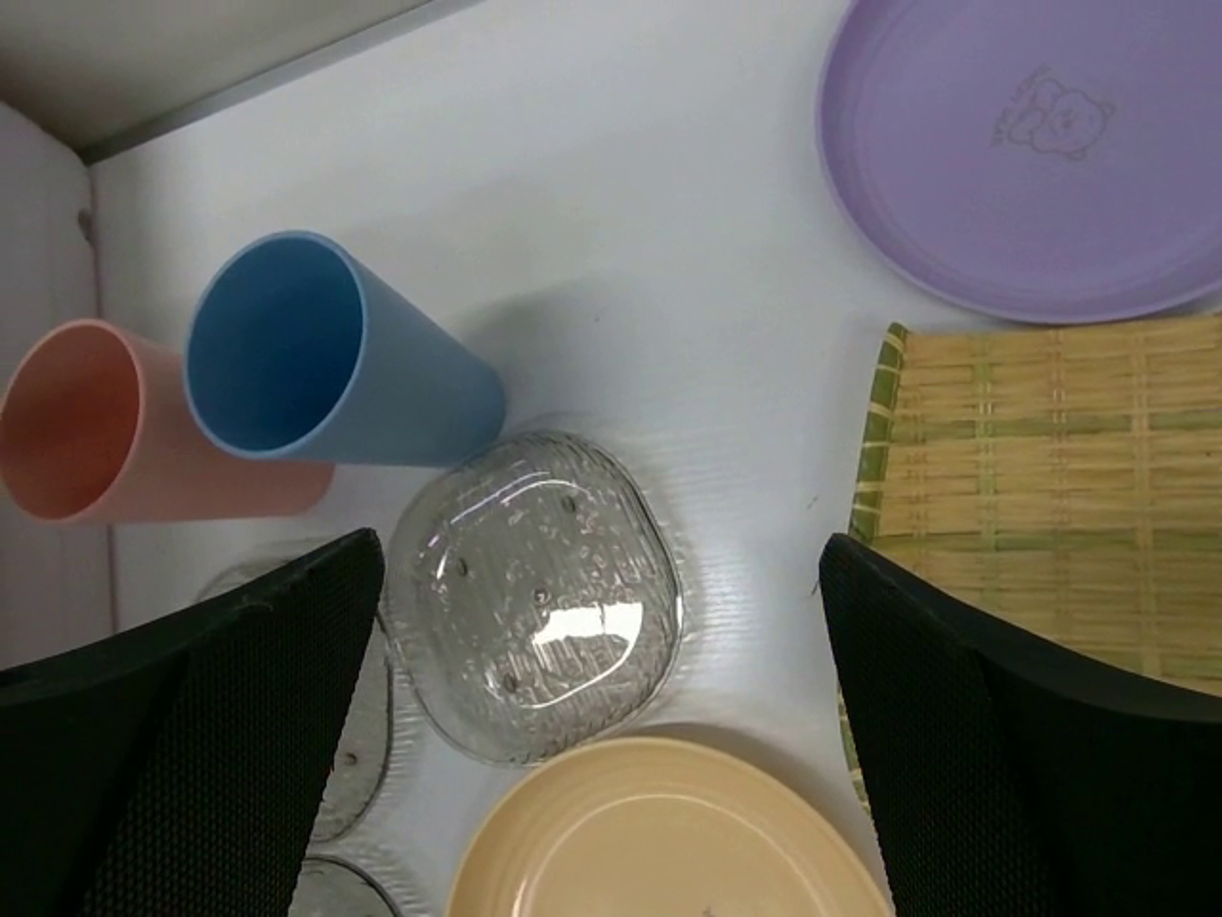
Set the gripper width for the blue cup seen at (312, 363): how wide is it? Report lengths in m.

It's about 0.077 m across.

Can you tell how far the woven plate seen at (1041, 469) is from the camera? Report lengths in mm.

The depth is 285 mm.

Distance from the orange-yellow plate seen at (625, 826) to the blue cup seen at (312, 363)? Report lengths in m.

It's about 0.248 m.

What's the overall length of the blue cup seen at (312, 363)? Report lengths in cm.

around 11.5 cm

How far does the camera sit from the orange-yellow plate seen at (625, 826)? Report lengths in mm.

Estimated at 323 mm.

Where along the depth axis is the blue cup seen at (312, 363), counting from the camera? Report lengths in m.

Around 0.339 m.

